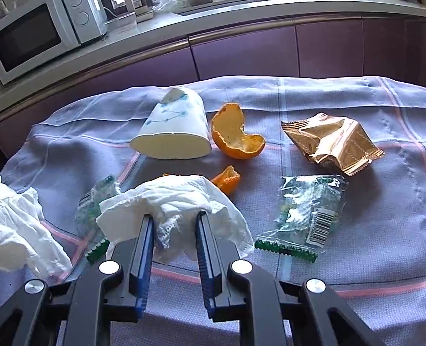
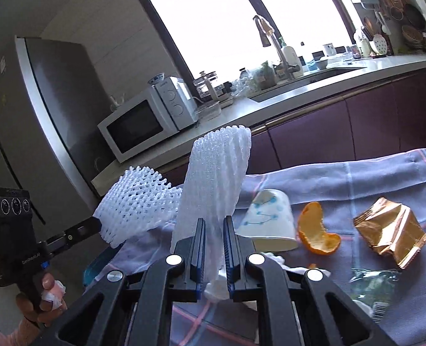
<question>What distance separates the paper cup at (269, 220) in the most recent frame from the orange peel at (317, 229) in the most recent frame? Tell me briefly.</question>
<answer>6.7 cm</answer>
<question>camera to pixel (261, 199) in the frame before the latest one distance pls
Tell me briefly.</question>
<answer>Somewhere near 21.1 cm.</answer>
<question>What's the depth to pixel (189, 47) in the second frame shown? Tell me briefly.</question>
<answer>Somewhere near 110.3 cm.</answer>
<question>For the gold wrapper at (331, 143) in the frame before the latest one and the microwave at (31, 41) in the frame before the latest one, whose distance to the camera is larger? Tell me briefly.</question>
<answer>It's the microwave.</answer>
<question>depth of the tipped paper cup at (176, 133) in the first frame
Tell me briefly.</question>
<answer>Its depth is about 24.4 cm.</answer>
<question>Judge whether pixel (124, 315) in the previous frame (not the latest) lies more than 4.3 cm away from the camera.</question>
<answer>yep</answer>
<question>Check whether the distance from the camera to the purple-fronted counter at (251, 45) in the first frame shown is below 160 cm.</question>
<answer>yep</answer>
